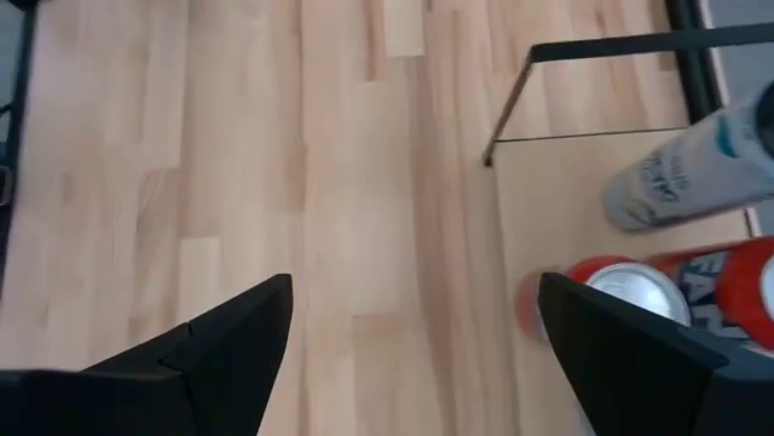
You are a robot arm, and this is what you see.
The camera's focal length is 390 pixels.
[request] If pixels are streamed from the bottom row upward, does the white can near 705,175 arrive before the red can near 721,274?
[reply] no
[request] If your eyes travel down the frame, which of the white can near 705,175 or the red can near 721,274 is the final one they meet?
[reply] the red can
